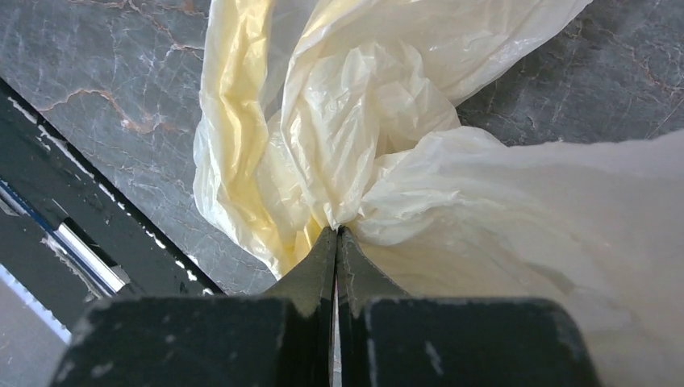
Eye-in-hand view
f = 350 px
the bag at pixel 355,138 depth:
14cm
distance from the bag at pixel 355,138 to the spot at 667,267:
20cm
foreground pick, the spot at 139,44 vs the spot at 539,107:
The spot at 539,107
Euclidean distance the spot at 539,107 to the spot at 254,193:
16cm
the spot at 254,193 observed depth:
16cm
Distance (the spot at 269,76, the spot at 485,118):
13cm
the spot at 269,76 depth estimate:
22cm
